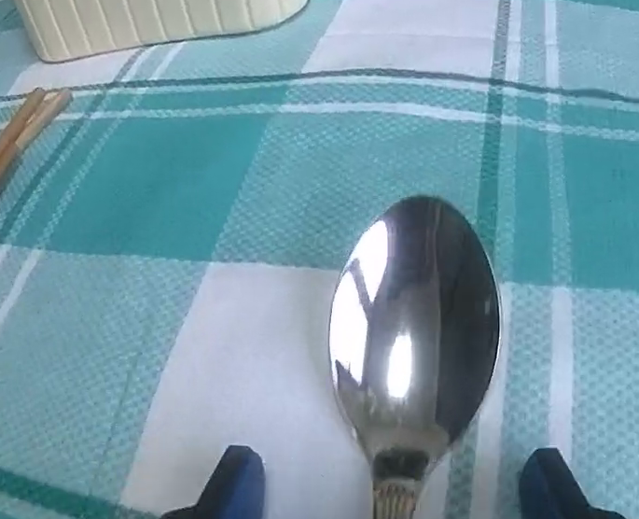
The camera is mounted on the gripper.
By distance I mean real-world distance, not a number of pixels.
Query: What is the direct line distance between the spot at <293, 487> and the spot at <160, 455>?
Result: 3.5cm
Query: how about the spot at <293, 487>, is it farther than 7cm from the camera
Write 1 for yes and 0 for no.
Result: 1
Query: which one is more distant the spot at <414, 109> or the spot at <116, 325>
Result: the spot at <414, 109>
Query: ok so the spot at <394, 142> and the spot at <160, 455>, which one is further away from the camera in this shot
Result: the spot at <394, 142>
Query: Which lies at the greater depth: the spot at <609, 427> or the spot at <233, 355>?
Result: the spot at <233, 355>
